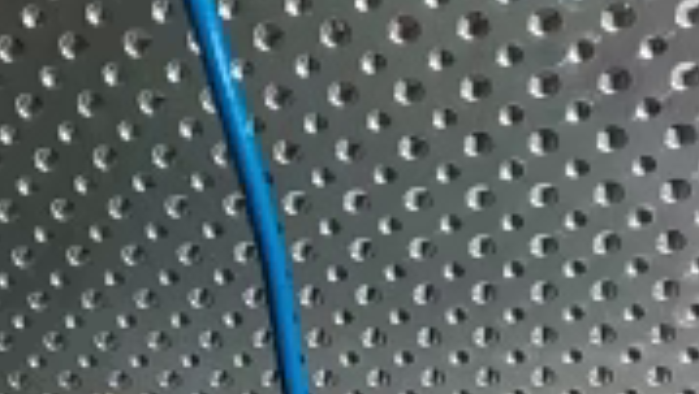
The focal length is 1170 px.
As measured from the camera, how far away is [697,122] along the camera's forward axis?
35.6 cm

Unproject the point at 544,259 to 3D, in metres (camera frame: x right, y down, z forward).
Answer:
(0.065, 0.021, 0.390)

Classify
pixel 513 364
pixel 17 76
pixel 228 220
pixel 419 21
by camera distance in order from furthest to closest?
pixel 513 364
pixel 228 220
pixel 17 76
pixel 419 21

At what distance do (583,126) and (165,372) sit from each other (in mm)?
184

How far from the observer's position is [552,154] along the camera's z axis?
0.367 meters

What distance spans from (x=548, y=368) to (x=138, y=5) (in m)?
0.190

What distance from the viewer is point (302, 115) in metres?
0.367

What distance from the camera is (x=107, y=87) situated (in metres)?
0.368

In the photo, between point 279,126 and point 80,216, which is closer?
point 279,126

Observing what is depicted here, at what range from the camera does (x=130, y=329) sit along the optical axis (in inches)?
16.79

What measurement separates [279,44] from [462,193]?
2.99 inches

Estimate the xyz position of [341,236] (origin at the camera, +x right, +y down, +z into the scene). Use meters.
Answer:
(-0.003, 0.013, 0.392)

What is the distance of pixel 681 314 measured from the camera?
39.9 cm

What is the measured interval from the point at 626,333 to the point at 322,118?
5.14 inches

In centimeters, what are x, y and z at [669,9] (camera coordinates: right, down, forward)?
(8.9, -5.2, 33.6)

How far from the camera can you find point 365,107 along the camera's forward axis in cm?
36.3

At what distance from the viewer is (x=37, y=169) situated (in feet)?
1.275

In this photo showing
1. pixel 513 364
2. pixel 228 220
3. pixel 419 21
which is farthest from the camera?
pixel 513 364

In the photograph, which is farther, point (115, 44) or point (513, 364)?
point (513, 364)

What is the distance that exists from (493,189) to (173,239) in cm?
11.0

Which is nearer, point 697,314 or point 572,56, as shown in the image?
point 572,56

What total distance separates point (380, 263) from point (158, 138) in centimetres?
8.5

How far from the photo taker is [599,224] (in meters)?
0.381
